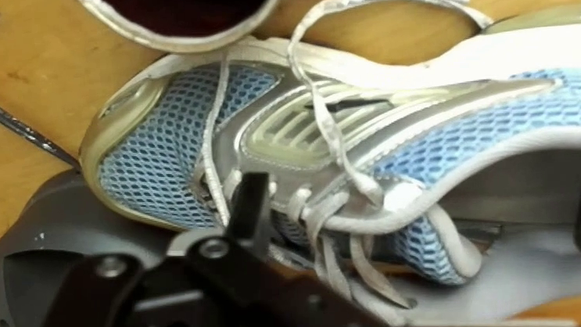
is the spot at pixel 80,107 more distant from the lens than the shoe at pixel 435,123
(yes/no)

Yes

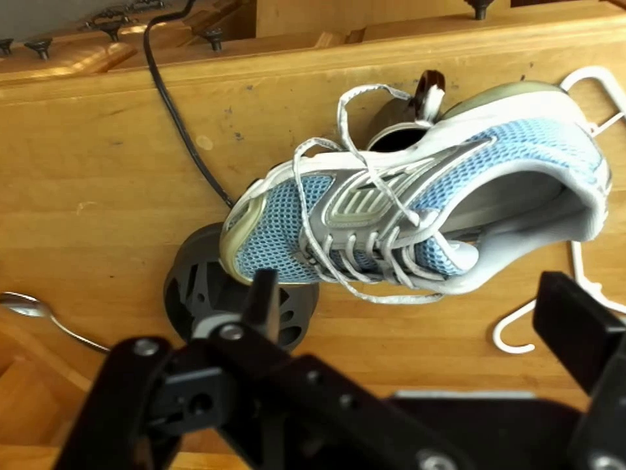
is the spot at pixel 381,37 more distant from the lens than the spoon at pixel 27,303
(yes/no)

No

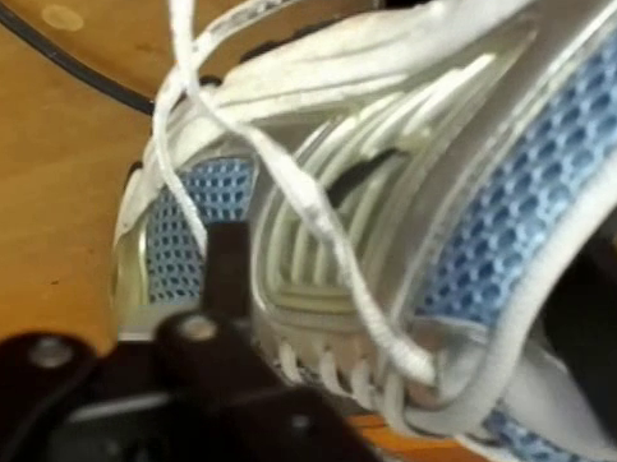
is the spot at pixel 23,220 more distant from the lens than the spot at pixel 100,329
(yes/no)

No

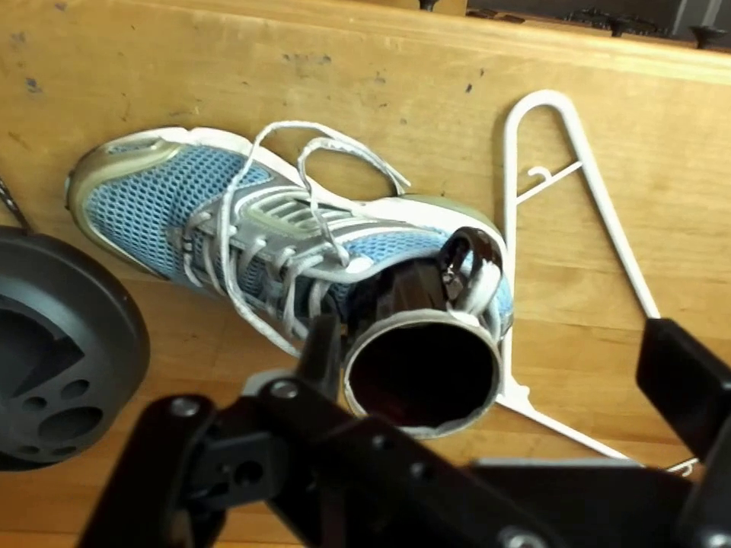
is the spot at pixel 234,230 more distant from the lens than the spot at pixel 326,497
(yes/no)

Yes

